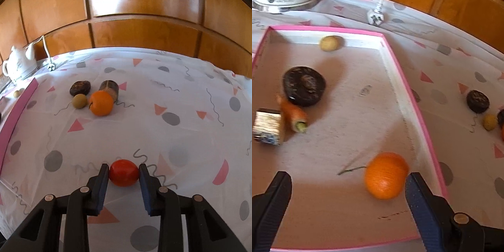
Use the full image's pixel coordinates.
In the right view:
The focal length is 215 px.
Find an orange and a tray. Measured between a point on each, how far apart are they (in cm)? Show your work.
Orange: pixel (386, 180), depth ≈ 16.3 cm
Tray: pixel (423, 126), depth ≈ 21.4 cm
Gap in the image plane ≈ 6.3 cm
Depth gap = 21.4 − 16.3 = 5.1 cm
Distance = √(gap in the image plane² + depth gap²) = √(6.3² + 5.1²) = 8.1 cm
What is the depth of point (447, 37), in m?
0.447
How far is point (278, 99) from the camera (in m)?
0.232
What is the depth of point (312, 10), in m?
0.414
